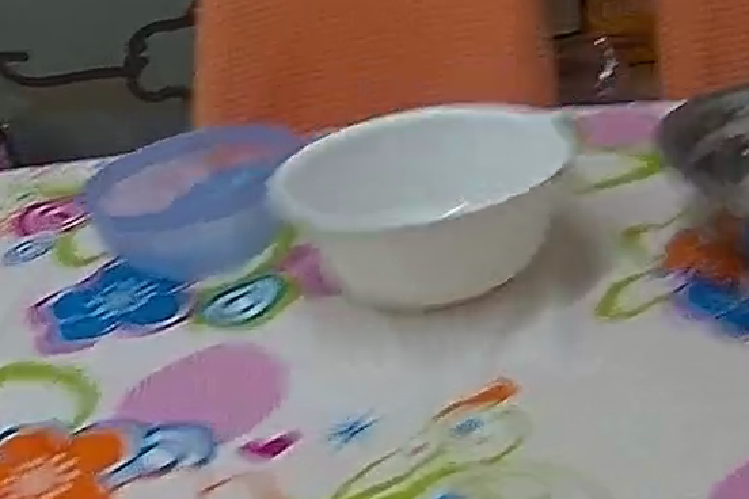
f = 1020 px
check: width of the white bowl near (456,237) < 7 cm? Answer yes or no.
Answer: No.
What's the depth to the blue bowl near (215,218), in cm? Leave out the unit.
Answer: 39.6
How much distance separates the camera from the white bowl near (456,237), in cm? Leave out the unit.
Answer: 34.0
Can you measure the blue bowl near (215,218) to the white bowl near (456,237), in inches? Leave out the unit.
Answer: 4.2
